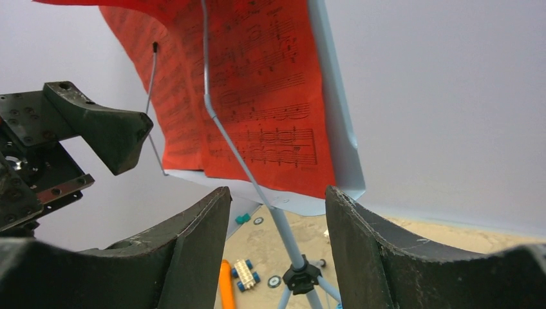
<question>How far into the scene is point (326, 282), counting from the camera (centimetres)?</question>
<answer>43.8 centimetres.</answer>
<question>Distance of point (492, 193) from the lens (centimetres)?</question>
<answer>65.3 centimetres.</answer>
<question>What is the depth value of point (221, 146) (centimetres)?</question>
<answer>30.5 centimetres.</answer>
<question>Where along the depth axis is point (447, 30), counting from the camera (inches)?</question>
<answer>21.8 inches.</answer>
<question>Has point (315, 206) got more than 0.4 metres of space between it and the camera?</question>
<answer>Nope.</answer>
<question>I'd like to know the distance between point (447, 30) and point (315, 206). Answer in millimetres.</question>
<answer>561 millimetres.</answer>
